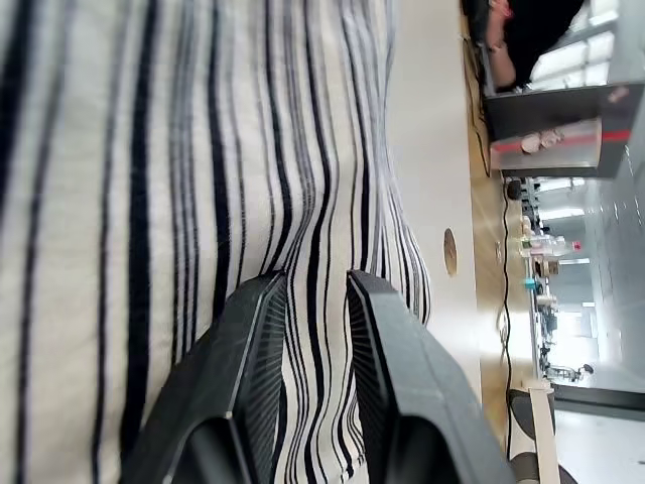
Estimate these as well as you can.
What depth does the camera see the spot at 159,318 at? Round it.
0.08 m

The spot at 330,274 is less than 0.3 m from camera, true? Yes or no?
Yes

Find the depth of the spot at 401,312. Round it.
0.07 m

Which one is less deep in the scene, the spot at 286,293 or the spot at 125,332?
The spot at 125,332

How far is the spot at 218,337 from where the picture was taken? Round it.
0.07 m

More than 0.05 m between the camera and the spot at 223,123? Yes or no?
Yes

